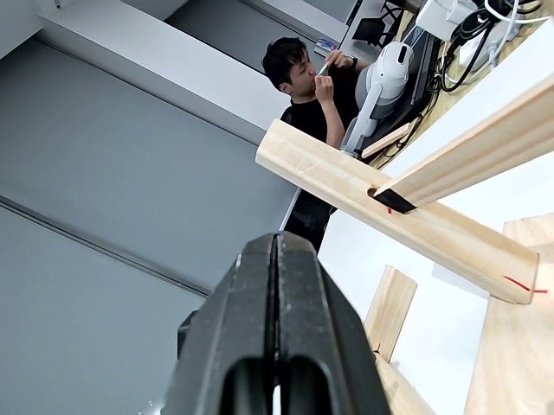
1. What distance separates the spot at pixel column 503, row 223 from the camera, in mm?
217 mm.
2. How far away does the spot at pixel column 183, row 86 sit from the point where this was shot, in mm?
1714 mm.
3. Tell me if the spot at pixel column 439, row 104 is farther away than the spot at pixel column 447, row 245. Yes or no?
Yes.
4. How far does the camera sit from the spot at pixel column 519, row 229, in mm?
199 mm.
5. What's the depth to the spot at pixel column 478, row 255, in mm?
179 mm.
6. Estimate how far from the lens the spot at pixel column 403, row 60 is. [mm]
595 mm.
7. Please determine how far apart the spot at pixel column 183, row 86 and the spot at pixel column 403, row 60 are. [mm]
1526 mm.
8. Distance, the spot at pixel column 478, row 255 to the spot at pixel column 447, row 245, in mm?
20 mm.
